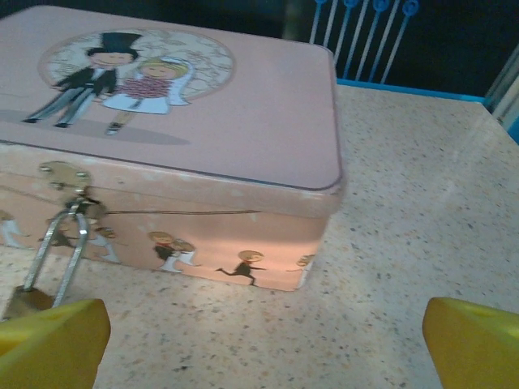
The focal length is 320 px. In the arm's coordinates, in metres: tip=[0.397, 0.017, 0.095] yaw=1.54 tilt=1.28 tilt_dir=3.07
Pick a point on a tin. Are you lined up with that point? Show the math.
Tin: at (203, 121)
Spot straight below the gripper: below the picture
Gap right in the picture ≈ -0.031 m
Gap up in the picture ≈ 0.098 m
Picture right, in the arm's axes = (cos(yaw), sin(yaw)) = (cos(1.54), sin(1.54)) = (0.031, 1.000)
Picture up, in the arm's axes = (-sin(yaw), cos(yaw)) = (-1.000, 0.031)
Move = gap right · picture right + gap up · picture up = -0.031 · (0.031, 1.000) + 0.098 · (-1.000, 0.031) = (-0.099, -0.028) m
New position = tip + move = (0.397, 0.017) + (-0.099, -0.028) = (0.298, -0.011) m
Length of the move = √((-0.099)² + (-0.028)²) = 0.103 m
Lined up (within 0.02 m)? 0.103 ≥ 0.02, so no
